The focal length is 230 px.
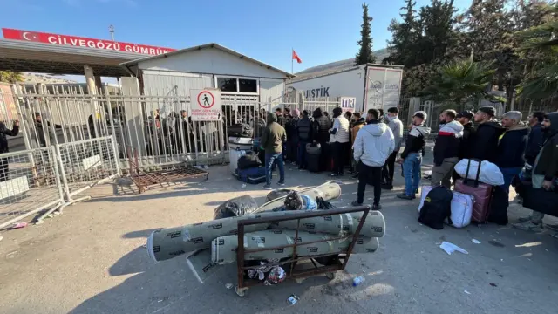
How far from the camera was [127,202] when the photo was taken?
483 centimetres

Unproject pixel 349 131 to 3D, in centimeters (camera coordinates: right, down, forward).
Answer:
(201, -74, 673)

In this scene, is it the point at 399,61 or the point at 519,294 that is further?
the point at 399,61

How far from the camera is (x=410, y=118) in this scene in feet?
47.2

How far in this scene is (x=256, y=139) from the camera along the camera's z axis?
735 centimetres

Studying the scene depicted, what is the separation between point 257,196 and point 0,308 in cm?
377

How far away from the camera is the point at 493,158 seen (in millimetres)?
4094

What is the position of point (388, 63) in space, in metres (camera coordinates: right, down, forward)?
(11.77, -10.08, 25.25)

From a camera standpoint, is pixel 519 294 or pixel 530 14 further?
pixel 530 14

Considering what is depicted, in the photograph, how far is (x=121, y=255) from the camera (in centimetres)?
312

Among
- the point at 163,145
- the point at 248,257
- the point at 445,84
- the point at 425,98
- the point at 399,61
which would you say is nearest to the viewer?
the point at 248,257

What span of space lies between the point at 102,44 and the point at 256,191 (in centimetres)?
1435

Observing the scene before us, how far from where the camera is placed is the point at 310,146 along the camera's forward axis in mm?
7137

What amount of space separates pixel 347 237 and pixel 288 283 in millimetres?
907

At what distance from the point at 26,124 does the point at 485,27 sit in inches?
998

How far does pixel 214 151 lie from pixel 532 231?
25.4 ft

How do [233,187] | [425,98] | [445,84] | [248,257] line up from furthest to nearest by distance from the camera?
[425,98]
[445,84]
[233,187]
[248,257]

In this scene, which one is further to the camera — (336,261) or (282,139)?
(282,139)

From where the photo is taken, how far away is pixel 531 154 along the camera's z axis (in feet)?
15.9

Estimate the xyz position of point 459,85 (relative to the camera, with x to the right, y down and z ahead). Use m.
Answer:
(8.08, -3.17, 10.48)

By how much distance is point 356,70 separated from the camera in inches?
449

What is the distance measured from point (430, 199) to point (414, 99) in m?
12.6

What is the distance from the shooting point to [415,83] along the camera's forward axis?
18359 millimetres
